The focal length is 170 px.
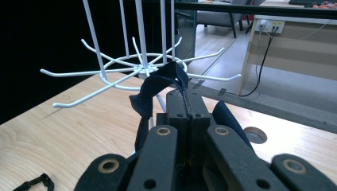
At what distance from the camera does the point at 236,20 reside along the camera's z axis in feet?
9.132

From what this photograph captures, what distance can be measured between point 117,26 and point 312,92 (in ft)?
5.896

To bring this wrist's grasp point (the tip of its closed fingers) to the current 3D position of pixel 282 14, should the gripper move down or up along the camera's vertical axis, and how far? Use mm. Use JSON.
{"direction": "up", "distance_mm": 387}

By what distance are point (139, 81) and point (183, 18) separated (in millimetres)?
1196

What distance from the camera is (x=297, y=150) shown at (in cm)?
34.0

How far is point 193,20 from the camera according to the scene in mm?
1773

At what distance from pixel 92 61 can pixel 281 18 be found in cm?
129.3

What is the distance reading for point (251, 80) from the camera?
1.790 m

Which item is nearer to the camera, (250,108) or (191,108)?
(191,108)

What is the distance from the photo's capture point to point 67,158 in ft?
1.121

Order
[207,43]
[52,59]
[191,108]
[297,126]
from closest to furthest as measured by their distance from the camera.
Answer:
[191,108] < [297,126] < [52,59] < [207,43]

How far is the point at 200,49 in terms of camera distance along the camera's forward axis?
2484 mm

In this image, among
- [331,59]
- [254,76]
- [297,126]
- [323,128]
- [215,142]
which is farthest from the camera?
[254,76]

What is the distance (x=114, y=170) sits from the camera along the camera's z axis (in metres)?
0.054

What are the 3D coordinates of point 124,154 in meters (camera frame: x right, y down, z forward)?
(-0.088, 0.117, 0.345)

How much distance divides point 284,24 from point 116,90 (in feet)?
3.819

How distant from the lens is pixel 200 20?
2.716 m

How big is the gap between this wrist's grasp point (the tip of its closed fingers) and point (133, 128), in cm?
31.3

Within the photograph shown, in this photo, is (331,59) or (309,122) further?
(309,122)

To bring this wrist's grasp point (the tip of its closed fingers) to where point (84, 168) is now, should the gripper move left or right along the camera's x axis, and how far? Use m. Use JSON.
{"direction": "left", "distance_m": 0.167}

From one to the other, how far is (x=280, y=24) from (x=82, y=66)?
4.382 ft

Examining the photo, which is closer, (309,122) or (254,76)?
(309,122)

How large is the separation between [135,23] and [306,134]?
1.245 meters

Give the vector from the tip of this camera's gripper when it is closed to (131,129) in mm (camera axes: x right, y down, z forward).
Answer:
(-93, 72, 288)

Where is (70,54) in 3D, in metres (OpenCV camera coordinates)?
(-0.599, -0.252, 1.061)

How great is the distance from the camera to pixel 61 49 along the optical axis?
999 mm

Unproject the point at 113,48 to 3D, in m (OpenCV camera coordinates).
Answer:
(-0.432, -0.365, 1.358)
